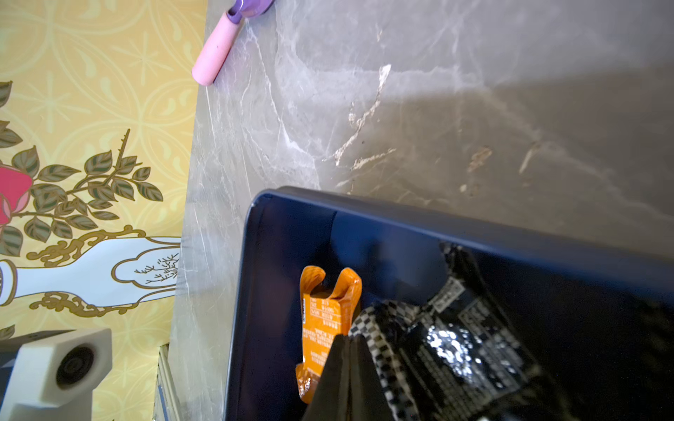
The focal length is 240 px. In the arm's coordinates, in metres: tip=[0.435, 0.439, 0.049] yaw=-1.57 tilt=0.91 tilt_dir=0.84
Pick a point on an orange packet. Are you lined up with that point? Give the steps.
Orange packet: pixel (328, 310)
Spot straight below the gripper: (396, 322)
Offset right in the image ≈ -0.017 m
Offset up in the image ≈ 0.008 m
Image right, in the arm's axes = (cos(yaw), sin(yaw)) = (cos(-1.57), sin(-1.57)) = (0.001, -1.000)
Image up, in the arm's axes = (-sin(yaw), cos(yaw)) = (1.000, 0.001)
Move = offset right × image right + offset up × image up = -0.017 × (0.001, -1.000) + 0.008 × (1.000, 0.001) = (0.008, 0.017) m
New position = tip + move = (0.435, 0.439) + (0.008, 0.017) = (0.443, 0.456) m
Distance to move = √(0.008² + 0.017²) = 0.019 m
Lined up (within 0.02 m)? 0.019 < 0.02, so yes
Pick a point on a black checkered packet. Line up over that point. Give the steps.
Black checkered packet: pixel (382, 322)
Spot straight below the gripper: (396, 322)
Offset right in the image ≈ 0.011 m (as if seen from straight overhead; perspective puts the point's pixel left of the landing spot)
Offset up in the image ≈ 0.009 m
Image right, in the arm's axes = (cos(yaw), sin(yaw)) = (cos(-1.57), sin(-1.57)) = (0.001, -1.000)
Image up, in the arm's axes = (-sin(yaw), cos(yaw)) = (1.000, 0.001)
Move = offset right × image right + offset up × image up = 0.011 × (0.001, -1.000) + 0.009 × (1.000, 0.001) = (0.009, -0.011) m
New position = tip + move = (0.435, 0.439) + (0.009, -0.011) = (0.444, 0.428) m
Distance to move = √(0.009² + (-0.011)²) = 0.014 m
Lined up before the move (within 0.02 m)? 0.014 < 0.02, so yes
